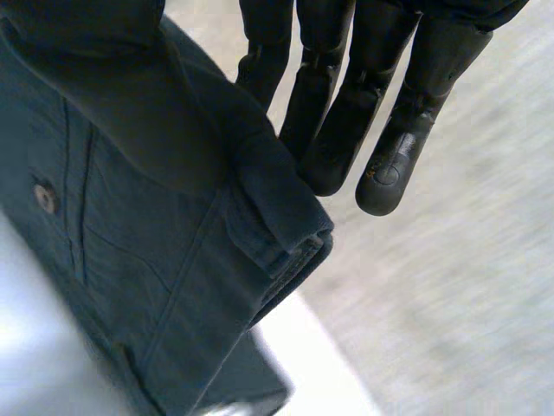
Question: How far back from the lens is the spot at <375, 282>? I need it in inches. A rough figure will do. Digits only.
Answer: 23

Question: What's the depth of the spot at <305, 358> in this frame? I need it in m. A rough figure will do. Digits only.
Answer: 0.53

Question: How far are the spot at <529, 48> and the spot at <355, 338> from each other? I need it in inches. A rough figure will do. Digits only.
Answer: 21

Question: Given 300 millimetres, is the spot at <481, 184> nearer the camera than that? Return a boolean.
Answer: False

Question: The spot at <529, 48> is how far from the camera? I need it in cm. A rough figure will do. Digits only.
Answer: 52

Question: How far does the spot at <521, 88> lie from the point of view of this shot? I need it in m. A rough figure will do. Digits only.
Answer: 0.52

